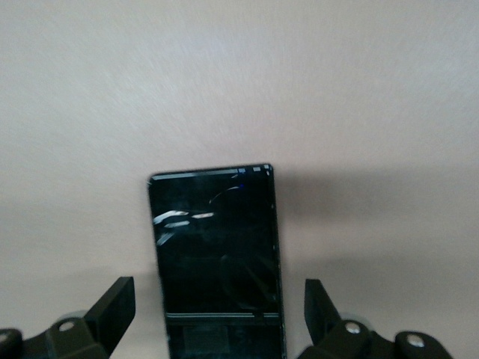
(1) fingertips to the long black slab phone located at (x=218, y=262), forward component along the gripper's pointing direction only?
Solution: Along the tool axis, the long black slab phone located at (x=218, y=262) sits beyond the tool tip by 0.008 m.
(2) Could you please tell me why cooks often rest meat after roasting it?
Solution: Resting helps the meat keep its juices when it is carved.
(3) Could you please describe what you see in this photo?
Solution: A glossy black rectangular object that looks like a phone lies on a plain, pale surface, with its lower end cut off by the bottom of the photo. Two dark gripper fingers reach in from the lower left and lower right, one on either side of it.
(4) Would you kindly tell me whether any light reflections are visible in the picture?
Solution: Yes, there are some bright reflections on the shiny dark object.
